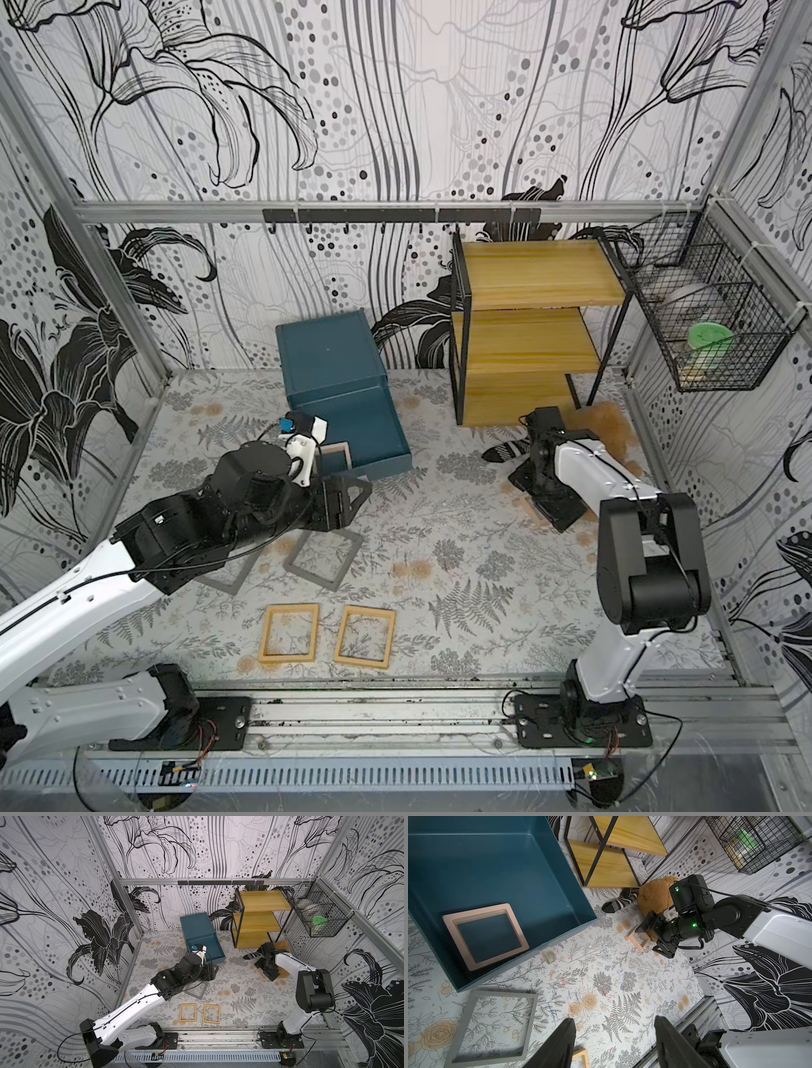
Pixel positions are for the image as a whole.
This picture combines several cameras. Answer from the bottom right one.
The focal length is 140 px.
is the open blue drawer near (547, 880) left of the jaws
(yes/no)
yes
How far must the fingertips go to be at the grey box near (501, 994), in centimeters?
29.0 cm
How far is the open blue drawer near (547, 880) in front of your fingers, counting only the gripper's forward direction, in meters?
0.212 m
